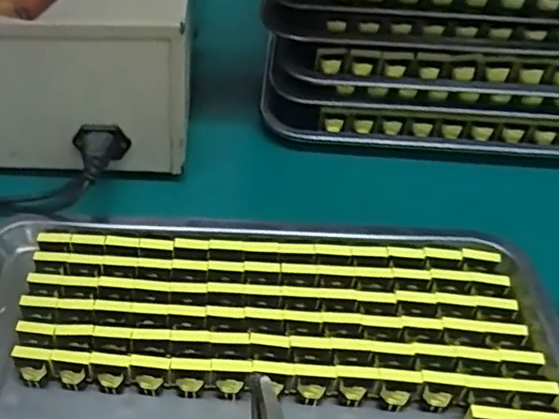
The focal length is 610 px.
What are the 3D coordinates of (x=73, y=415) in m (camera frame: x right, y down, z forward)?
(-0.126, 0.127, 0.344)

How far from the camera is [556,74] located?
54.8cm

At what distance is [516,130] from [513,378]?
26.4 centimetres

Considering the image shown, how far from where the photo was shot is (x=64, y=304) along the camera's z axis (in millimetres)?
380

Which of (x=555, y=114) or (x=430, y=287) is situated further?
(x=555, y=114)

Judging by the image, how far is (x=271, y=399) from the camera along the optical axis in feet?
0.655

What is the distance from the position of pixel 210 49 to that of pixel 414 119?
25.6 cm

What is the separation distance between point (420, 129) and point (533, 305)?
0.661 ft

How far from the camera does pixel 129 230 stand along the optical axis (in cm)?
44.0

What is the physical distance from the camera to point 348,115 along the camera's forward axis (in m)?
0.573

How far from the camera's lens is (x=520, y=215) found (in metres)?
0.680

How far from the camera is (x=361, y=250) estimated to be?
1.449 feet

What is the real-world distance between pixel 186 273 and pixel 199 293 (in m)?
0.021

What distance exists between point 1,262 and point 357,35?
0.340 m

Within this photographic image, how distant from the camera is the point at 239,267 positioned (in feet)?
1.384

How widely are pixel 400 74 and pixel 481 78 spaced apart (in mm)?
62

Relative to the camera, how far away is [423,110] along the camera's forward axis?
57.4cm

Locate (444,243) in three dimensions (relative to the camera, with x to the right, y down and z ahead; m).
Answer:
(0.111, 0.028, 0.459)

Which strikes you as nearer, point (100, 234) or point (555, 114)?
point (100, 234)

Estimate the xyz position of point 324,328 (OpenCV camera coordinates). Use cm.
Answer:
(2.7, 7.8, 39.3)
